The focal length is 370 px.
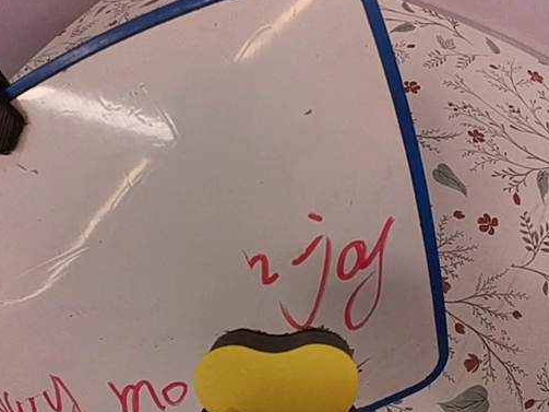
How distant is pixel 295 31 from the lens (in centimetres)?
11.9

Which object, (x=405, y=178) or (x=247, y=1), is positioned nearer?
(x=247, y=1)

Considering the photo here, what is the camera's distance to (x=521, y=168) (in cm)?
25.7

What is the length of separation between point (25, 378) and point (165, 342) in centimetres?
8.6

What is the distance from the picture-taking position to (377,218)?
0.14 meters

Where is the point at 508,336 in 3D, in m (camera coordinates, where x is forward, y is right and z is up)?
(0.201, 0.154, -0.084)

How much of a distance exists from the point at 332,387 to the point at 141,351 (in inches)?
4.11

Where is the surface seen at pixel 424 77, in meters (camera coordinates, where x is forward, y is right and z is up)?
(0.315, 0.139, 0.121)

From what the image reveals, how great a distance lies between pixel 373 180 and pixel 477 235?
0.15m

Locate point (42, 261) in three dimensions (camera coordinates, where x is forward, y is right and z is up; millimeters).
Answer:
(130, -95, -22)

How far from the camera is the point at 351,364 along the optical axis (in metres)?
0.08

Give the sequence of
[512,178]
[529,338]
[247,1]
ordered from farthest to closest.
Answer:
[512,178], [529,338], [247,1]

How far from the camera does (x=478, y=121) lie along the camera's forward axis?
28.3 cm

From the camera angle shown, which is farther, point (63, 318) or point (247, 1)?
point (63, 318)

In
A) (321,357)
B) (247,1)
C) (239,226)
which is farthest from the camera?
(239,226)

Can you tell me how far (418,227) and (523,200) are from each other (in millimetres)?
164

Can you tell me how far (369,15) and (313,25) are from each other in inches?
0.85

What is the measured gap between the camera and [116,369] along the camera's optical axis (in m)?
0.15

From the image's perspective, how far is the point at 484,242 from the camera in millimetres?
234

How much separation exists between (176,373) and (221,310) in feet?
0.14

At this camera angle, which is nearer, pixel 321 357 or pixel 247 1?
pixel 321 357

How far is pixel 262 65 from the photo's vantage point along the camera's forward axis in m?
0.12

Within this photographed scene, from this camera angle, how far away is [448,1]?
0.37m
